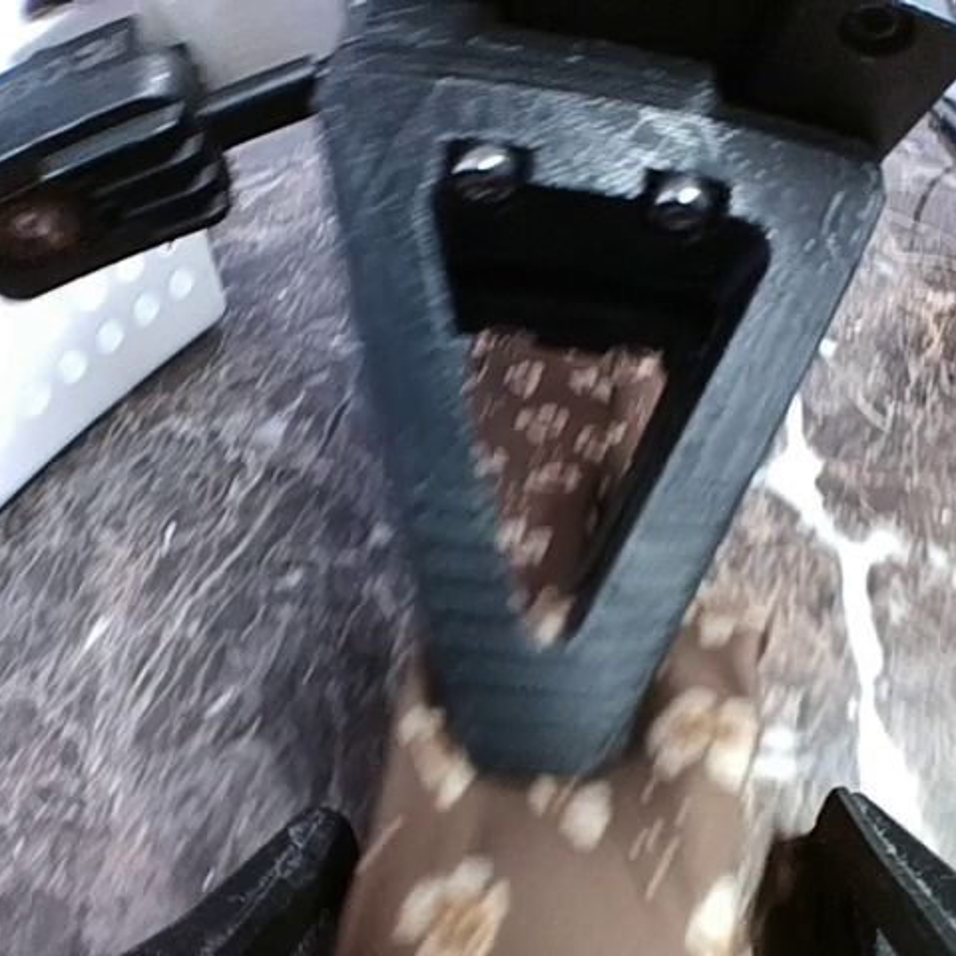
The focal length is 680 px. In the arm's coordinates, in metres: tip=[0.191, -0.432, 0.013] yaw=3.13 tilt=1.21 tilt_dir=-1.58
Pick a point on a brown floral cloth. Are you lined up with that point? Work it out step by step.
Brown floral cloth: at (618, 865)
Going straight down, the gripper lands at: (588, 843)
Error right in the image ≈ 0.002 m
Error up in the image ≈ -0.012 m
Image right, in the arm's axes = (cos(yaw), sin(yaw)) = (cos(3.13), sin(3.13)) = (-1.000, 0.012)
Image up, in the arm's axes = (-sin(yaw), cos(yaw)) = (-0.012, -1.000)
Move = error right × image right + error up × image up = 0.002 × (-1.000, 0.012) + (-0.012) × (-0.012, -1.000) = (-0.002, 0.012) m
Goal = tip + move = (0.191, -0.432) + (-0.002, 0.012) = (0.189, -0.420) m
Length of the move = √((-0.002)² + 0.012²) = 0.012 m
Lined up (within 0.02 m)? 0.012 < 0.02, so yes
